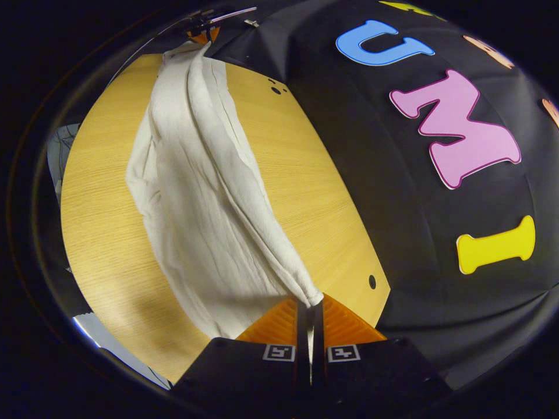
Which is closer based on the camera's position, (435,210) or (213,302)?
(213,302)

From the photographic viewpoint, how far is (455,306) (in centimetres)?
36.3

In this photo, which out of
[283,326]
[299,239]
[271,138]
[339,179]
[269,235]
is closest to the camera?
[283,326]

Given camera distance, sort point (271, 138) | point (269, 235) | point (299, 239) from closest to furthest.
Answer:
1. point (269, 235)
2. point (299, 239)
3. point (271, 138)

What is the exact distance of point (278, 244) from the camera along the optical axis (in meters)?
0.138

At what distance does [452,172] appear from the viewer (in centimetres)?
32.7

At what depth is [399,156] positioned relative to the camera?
446mm

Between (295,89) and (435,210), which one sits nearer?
(435,210)

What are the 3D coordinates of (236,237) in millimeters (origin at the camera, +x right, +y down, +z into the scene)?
(-35, 25, 146)

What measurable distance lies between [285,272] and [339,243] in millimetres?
376

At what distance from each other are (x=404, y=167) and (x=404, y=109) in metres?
0.202

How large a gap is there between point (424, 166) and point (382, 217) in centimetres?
24.5

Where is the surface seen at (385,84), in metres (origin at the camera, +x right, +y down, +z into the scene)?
(0.295, -0.440, 0.374)

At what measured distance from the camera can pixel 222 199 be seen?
0.488ft

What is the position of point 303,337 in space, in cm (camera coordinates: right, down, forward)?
(0.8, 7.0, 6.9)

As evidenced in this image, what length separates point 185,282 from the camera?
0.576 feet

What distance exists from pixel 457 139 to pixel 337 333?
54.9 centimetres

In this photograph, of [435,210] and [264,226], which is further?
[435,210]

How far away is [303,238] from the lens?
0.388 meters

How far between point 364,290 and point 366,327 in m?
0.482

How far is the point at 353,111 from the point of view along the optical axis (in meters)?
0.503

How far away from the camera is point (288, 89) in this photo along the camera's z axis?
685 mm

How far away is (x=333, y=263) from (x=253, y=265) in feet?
1.087
